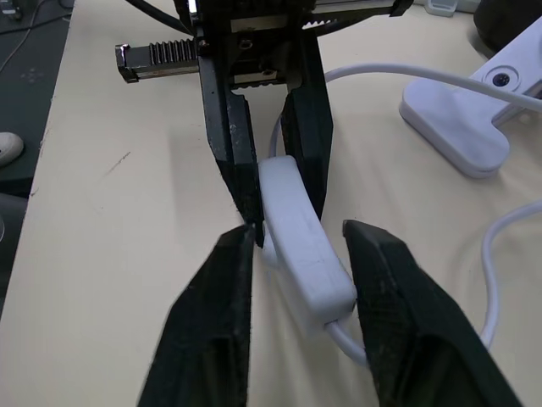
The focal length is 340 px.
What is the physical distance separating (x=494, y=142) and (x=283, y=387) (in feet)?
0.604

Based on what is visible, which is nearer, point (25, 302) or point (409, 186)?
point (25, 302)

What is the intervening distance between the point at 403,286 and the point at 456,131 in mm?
177

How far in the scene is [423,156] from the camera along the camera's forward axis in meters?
0.213

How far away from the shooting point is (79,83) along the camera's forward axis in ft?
0.705

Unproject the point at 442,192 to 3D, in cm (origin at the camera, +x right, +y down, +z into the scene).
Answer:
(10.7, -0.7, 20.1)

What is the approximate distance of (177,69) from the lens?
0.450ft

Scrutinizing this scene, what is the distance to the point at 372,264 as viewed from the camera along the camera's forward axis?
7.6 cm

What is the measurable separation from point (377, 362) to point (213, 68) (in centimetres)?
10.7

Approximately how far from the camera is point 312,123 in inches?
4.79

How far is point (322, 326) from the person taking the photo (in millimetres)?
90

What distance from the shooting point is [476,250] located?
184mm

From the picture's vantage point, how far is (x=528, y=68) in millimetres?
194

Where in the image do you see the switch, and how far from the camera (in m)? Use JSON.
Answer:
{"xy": [301, 242], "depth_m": 0.093}

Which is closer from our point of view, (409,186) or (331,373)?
(331,373)

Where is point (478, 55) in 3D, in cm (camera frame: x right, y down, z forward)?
(17.6, -12.3, 27.3)

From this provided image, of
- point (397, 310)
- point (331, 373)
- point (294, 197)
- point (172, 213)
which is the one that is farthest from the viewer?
point (172, 213)

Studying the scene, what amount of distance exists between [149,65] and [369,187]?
0.436ft
